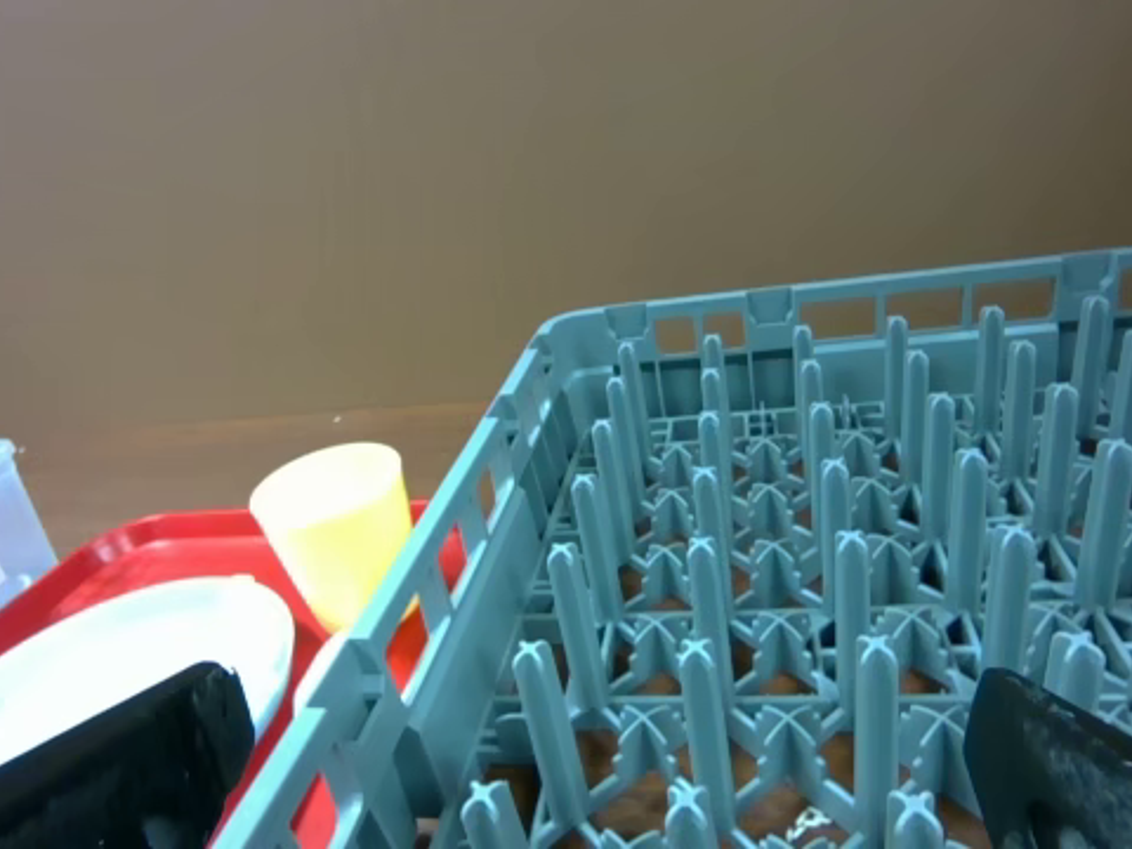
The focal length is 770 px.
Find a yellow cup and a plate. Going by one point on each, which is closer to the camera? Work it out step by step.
Yellow cup: pixel (338, 531), depth ≈ 35.8 cm
Plate: pixel (90, 685), depth ≈ 39.5 cm
Compare the depths: 35.8 < 39.5
Closer: yellow cup
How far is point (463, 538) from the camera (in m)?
0.34
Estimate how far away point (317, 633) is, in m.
0.41
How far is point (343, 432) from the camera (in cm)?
67.8
